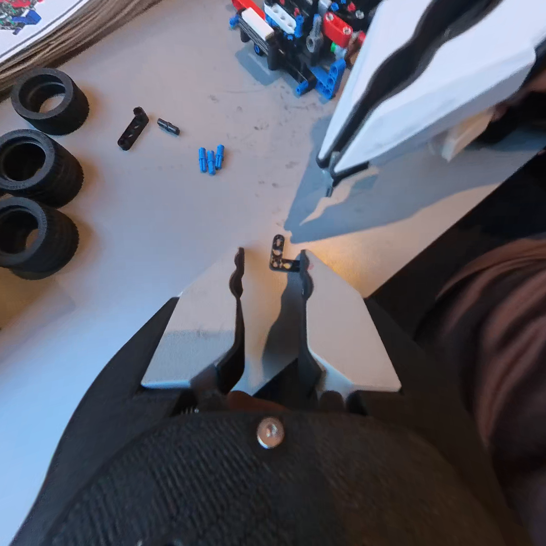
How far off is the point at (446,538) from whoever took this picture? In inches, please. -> 1.5
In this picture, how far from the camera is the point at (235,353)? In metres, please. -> 0.072
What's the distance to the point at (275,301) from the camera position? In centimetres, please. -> 15.0
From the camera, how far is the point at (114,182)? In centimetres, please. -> 16.2
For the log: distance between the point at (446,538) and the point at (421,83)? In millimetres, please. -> 121
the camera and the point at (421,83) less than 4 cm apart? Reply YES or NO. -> NO.
